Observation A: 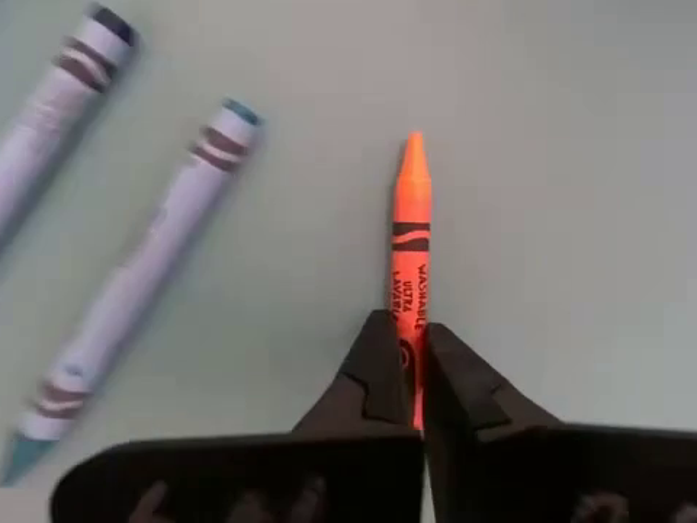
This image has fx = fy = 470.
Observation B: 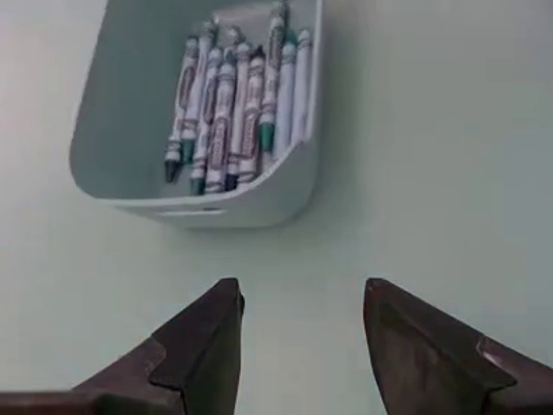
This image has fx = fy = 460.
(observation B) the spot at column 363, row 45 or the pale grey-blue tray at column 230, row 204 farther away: The spot at column 363, row 45.
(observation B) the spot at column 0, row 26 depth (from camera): 365 millimetres.
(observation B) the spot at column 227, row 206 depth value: 172 millimetres.
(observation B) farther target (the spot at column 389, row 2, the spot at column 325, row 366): The spot at column 389, row 2.
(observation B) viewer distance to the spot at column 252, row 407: 183 millimetres.
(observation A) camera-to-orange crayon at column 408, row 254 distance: 101 millimetres.
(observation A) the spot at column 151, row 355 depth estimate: 102 millimetres.
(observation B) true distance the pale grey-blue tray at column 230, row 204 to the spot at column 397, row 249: 74 millimetres.
